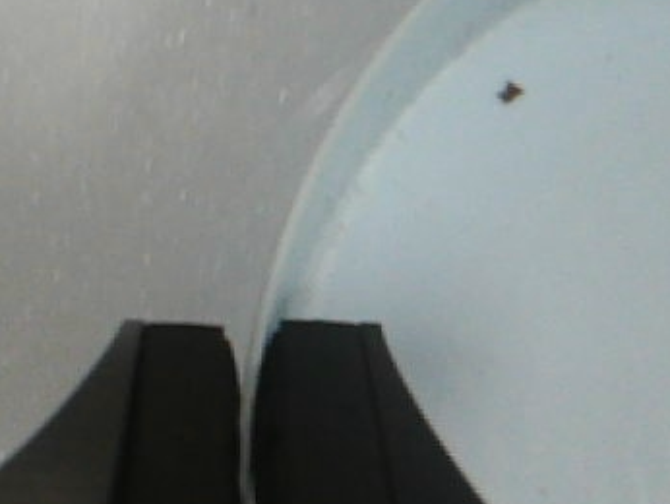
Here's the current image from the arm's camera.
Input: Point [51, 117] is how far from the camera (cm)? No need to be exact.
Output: 15cm
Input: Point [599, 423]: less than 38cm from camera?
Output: yes
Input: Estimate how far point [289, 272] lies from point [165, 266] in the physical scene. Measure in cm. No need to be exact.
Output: 2cm
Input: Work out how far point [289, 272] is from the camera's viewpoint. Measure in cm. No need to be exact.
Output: 14cm
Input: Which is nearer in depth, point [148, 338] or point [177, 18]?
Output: point [148, 338]
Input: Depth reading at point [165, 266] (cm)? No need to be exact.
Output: 15cm
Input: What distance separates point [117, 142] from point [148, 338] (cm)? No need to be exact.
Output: 5cm
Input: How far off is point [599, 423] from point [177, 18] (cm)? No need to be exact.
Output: 9cm
